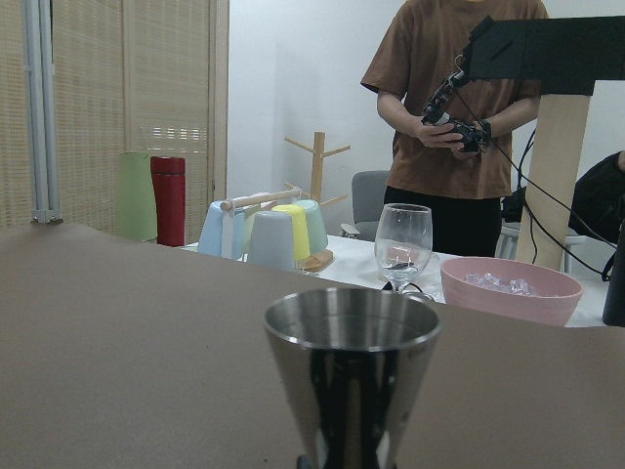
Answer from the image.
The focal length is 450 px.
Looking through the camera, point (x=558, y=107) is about 0.951 metres away.
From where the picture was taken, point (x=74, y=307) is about 0.443 metres away.
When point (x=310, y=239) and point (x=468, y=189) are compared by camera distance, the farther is point (x=468, y=189).
